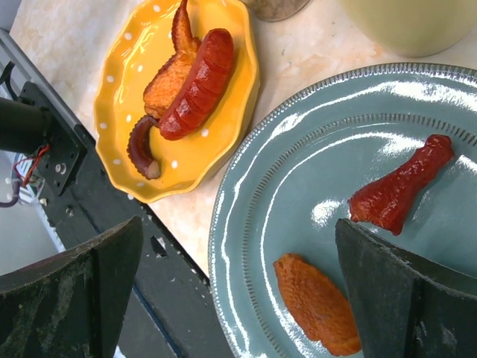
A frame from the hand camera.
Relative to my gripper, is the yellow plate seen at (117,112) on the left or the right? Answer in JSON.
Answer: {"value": "left"}
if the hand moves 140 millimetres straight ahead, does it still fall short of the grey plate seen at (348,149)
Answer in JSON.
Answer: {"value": false}
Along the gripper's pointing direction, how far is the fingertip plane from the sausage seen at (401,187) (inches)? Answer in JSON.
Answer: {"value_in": 1.0}
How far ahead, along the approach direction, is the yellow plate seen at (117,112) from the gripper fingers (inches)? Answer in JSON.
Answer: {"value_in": 7.5}
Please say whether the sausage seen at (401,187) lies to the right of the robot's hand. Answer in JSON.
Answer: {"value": true}
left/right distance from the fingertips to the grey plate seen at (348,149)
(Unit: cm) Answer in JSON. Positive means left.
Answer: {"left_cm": -6.7}
